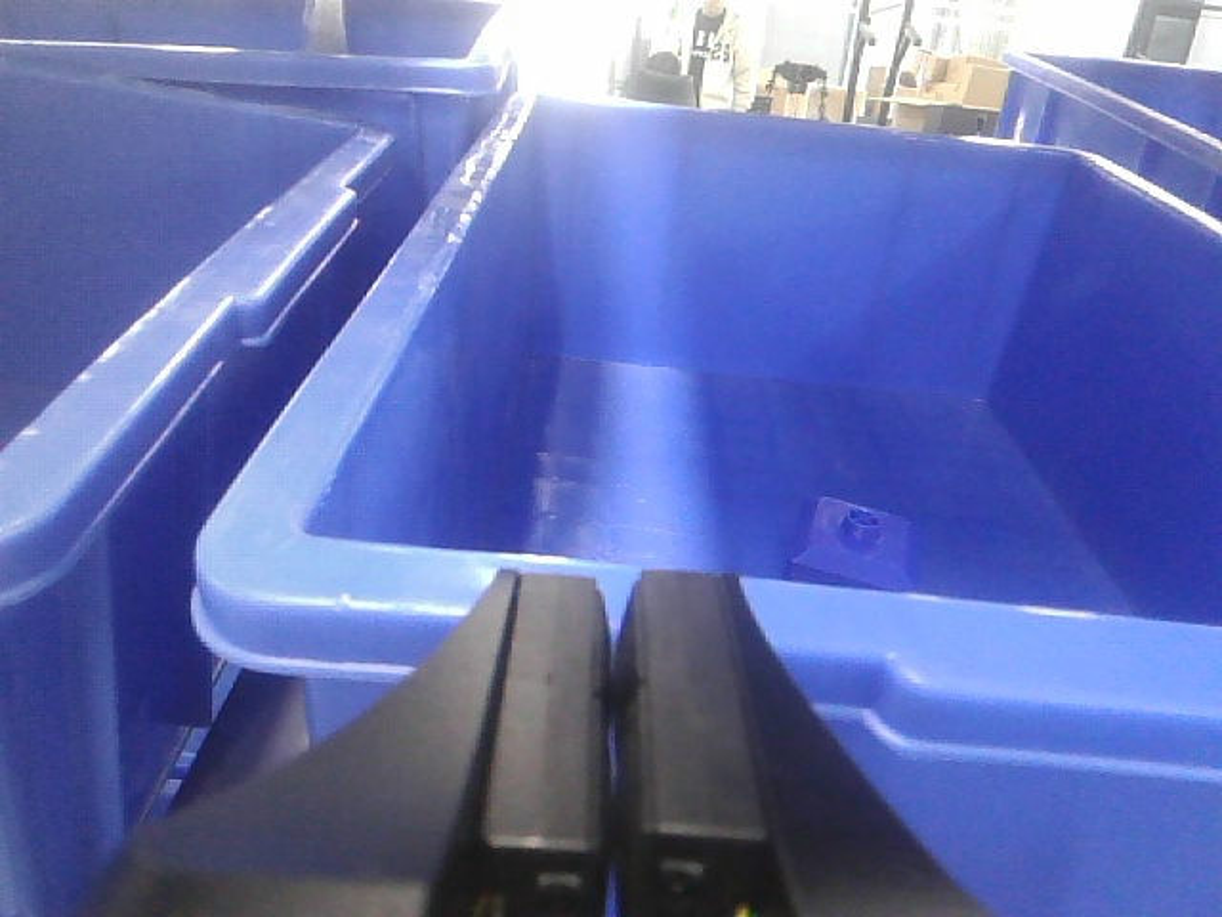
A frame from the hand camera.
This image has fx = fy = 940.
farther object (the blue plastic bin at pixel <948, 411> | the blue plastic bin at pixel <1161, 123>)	the blue plastic bin at pixel <1161, 123>
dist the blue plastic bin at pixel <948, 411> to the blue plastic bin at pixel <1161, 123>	30.3 centimeters
